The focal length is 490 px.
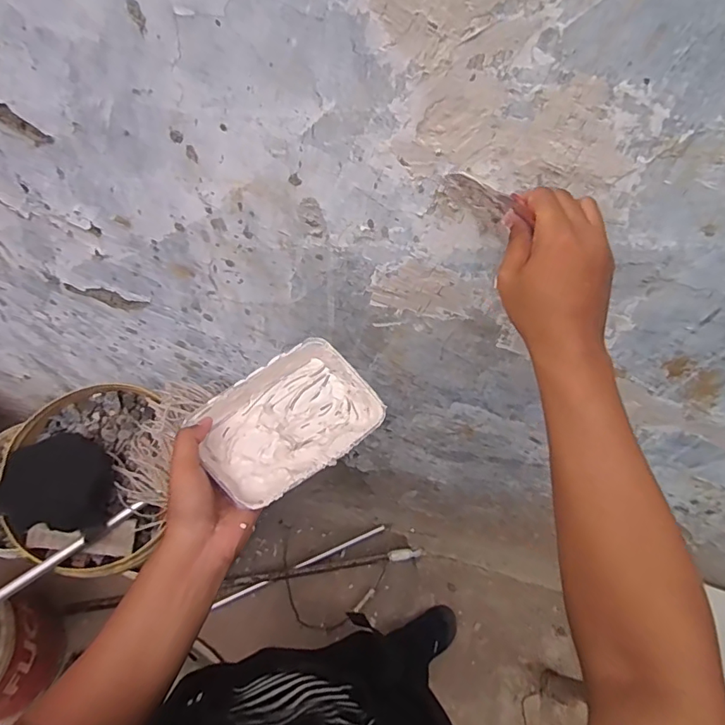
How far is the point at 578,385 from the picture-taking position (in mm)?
349

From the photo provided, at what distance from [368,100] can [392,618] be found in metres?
1.39

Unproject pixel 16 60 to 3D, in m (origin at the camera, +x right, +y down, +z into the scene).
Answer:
(-0.323, -0.282, 0.461)

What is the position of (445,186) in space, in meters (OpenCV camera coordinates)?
(0.075, -0.159, 0.446)

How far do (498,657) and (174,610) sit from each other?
129.0 cm

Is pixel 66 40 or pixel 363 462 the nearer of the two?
pixel 66 40

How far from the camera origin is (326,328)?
0.68m

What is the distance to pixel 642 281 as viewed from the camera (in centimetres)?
47.9

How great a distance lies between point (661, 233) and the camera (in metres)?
0.43

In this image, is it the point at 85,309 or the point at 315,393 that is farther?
the point at 85,309

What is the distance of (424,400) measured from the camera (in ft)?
2.57

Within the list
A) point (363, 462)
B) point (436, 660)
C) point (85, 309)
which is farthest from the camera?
point (436, 660)

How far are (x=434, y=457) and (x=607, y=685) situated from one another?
2.080 ft

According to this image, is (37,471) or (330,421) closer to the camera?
(330,421)

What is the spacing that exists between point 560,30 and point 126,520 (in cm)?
83.1

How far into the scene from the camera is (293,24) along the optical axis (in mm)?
368

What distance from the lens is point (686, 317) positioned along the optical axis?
504 millimetres

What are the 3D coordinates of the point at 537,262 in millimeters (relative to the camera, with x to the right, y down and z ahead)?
(126, -72, 354)

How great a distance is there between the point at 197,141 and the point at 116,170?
5.12 inches

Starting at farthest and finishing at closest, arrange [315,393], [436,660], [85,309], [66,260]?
[436,660] → [85,309] → [66,260] → [315,393]

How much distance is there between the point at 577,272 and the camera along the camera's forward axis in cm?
34.4

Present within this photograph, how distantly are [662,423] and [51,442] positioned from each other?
0.91 meters

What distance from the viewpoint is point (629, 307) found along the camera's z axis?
1.676 ft
